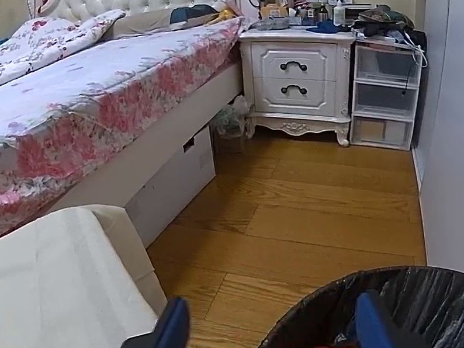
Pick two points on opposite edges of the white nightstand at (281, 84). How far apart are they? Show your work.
Actual size ≈ 50.9 cm
Opposite edges: (243, 82), (350, 88)
Size in pixels = √((350 - 243)² + (88 - 82)²) = 107 px
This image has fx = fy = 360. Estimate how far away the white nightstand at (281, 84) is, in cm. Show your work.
Depth = focal length × actual size / size in pixels = 360 × 50.9 / 107 = 171.3 cm
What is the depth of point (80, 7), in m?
1.907
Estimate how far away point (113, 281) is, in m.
0.219
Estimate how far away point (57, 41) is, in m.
1.521
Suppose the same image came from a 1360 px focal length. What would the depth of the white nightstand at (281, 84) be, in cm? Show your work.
Depth = focal length × actual size / size in pixels = 1360 × 50.9 / 107 = 647.0 cm
